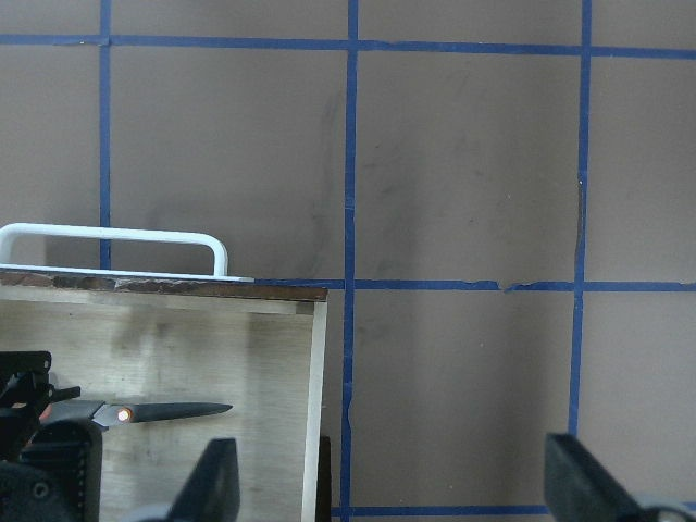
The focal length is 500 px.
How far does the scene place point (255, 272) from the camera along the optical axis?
1.681 feet

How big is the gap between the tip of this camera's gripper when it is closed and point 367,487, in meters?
0.41

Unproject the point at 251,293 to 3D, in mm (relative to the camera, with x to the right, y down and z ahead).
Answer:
(-69, 24, 337)

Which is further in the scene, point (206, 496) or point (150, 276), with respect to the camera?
point (150, 276)

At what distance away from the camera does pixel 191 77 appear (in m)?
0.50

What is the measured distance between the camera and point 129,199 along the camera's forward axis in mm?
504

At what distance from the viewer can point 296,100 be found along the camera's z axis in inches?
19.87

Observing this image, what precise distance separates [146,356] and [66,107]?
0.904 ft

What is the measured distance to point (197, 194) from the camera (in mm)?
506

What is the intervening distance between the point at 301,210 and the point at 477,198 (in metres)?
0.18

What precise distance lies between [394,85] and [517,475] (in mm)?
429

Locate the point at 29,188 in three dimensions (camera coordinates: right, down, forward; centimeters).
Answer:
(-32.3, -6.9, 49.9)

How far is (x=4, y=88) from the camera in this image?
49.3cm

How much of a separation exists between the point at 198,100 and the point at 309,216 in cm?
15.9

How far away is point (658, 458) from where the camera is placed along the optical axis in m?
0.54

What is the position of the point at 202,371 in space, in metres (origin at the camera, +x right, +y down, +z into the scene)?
(-0.120, 0.090, 0.398)

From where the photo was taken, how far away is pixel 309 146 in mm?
508

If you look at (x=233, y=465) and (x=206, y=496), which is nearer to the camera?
(x=206, y=496)

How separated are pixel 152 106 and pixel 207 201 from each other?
0.11 metres

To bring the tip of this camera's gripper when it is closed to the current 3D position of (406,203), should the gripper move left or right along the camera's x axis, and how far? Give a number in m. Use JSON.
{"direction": "right", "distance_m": 0.042}

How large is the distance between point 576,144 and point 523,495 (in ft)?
1.23

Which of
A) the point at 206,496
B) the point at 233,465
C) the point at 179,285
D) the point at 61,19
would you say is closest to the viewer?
the point at 206,496

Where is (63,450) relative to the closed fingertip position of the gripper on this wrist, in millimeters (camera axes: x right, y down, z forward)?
(-142, 27, 66)

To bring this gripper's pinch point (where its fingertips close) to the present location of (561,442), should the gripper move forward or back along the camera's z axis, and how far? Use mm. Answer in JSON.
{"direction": "back", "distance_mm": 24}

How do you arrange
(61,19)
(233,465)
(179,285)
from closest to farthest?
(233,465) → (179,285) → (61,19)

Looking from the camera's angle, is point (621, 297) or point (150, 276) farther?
point (621, 297)

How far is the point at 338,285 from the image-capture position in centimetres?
51.7
